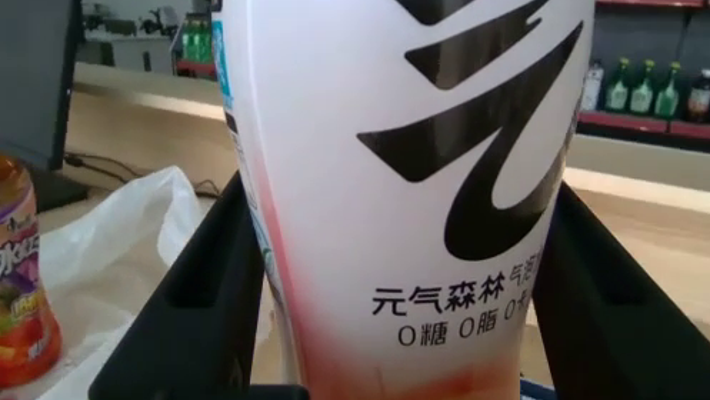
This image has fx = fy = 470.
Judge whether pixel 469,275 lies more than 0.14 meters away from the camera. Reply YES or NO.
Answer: NO
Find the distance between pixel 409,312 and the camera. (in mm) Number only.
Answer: 81
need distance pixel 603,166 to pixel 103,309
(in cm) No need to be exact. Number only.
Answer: 51
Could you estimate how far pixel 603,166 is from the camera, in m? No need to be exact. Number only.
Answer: 0.45
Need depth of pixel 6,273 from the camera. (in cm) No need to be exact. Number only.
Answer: 36
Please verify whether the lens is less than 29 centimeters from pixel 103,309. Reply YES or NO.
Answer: NO
